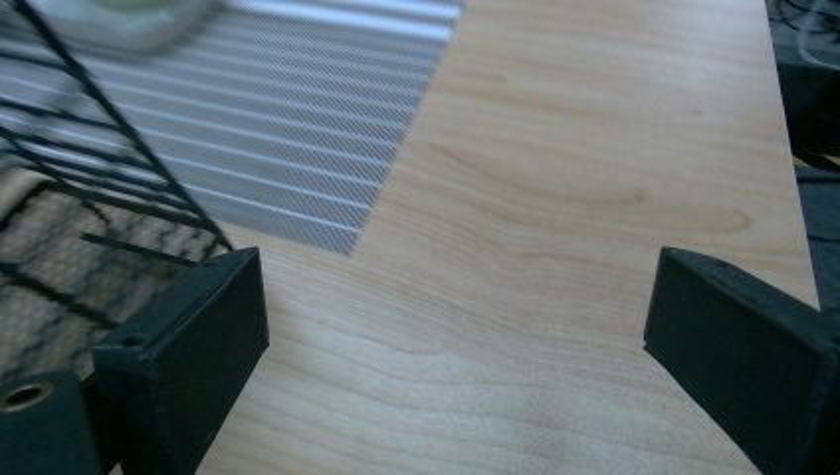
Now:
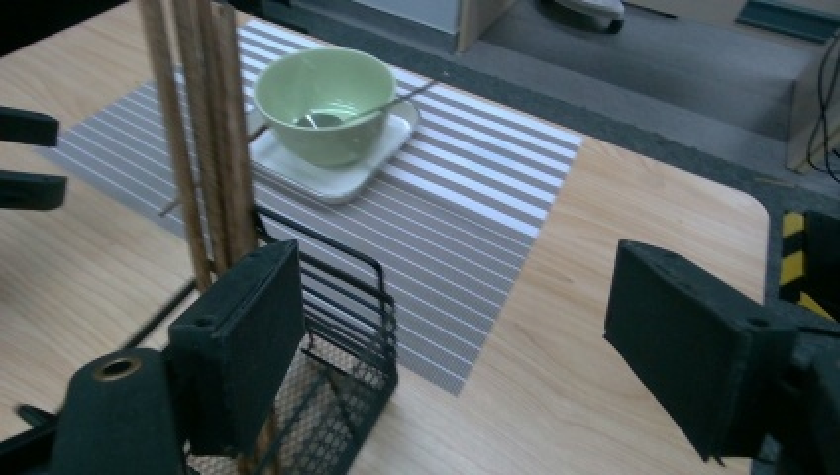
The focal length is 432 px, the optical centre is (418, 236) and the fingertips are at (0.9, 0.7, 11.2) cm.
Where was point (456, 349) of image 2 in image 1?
[343, 192]
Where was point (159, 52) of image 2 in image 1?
out of view
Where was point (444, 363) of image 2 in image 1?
[325, 214]
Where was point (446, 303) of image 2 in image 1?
[323, 138]
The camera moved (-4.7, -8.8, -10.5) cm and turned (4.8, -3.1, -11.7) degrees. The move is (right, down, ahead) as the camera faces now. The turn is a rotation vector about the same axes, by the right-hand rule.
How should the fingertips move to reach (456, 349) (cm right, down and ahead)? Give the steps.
Same point in image 1: (343, 192)
Lens distortion: small
Corrected for the turn = (343, 192) rotated by (-4.8, 3.1, 11.7) degrees = (374, 217)
Shift in y = 217 − 349 = -132 px
Pixels from centre = 217 − 236 = -19 px
Depth = (focal length × move down − pixels from centre × move ahead) / shift = (432 × (-8.8) − (-19) × (-10.5)) / (-132) = (-3801.6 − 199.5) / (-132) = -4001.1 / (-132) = 30.3 cm
Right of the camera = (x − centre x) × depth / focal length = (456 − 418) × 30.3 / 432 = 2.7 cm
Down from the camera = (y − centre y) × depth / focal length = (349 − 236) × 30.3 / 432 = 7.9 cm
From the fingertips = (right, down, depth) − fingertips = (2.7, 7.9, 30.3) − (0.9, 0.7, 11.2) = (1.8, 7.2, 19.1) cm
Is that point where the fingertips would close? no
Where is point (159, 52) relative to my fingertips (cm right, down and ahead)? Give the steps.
Same point in image 1: out of view, so can't triangulate
Estimated depth ≈ 15.2 cm
Right of the camera ≈ -9.2 cm
Down from the camera ≈ -6.6 cm
From the fingertips = (right, down, depth) − fingertips = (-9.2, -6.6, 15.2) − (0.9, 0.7, 11.2) = (-10.1, -7.3, 4.0) cm
Is that point where the fingertips would close? no
